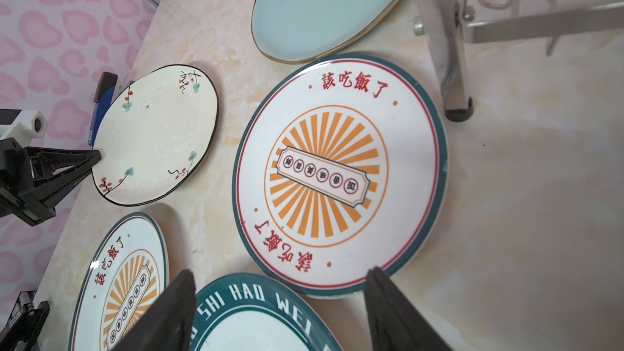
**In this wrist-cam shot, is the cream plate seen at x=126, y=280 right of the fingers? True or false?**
False

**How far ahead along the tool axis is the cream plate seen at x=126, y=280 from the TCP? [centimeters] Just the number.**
15.4

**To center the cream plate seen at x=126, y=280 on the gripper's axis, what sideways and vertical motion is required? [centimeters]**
left: 18.9, down: 20.9

